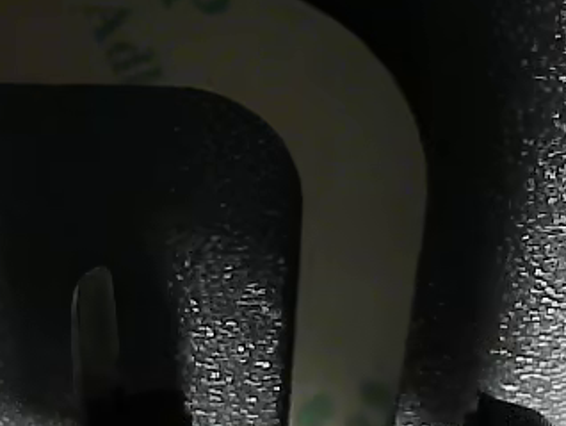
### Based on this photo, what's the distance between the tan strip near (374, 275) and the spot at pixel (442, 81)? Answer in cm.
2.1 centimetres or so.

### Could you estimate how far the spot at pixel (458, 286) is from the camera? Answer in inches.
About 4.9 inches.

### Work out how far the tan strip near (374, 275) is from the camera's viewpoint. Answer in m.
The tan strip near (374, 275) sits about 0.120 metres away.

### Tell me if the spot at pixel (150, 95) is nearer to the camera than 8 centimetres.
no

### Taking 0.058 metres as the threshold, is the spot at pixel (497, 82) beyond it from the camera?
yes

